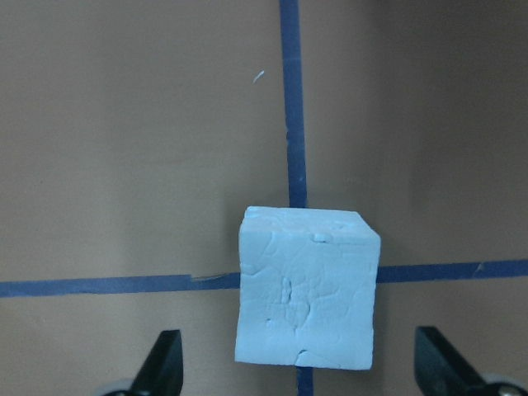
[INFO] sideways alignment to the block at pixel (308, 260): 0.005 m right
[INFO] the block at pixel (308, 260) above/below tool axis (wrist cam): 0.033 m up
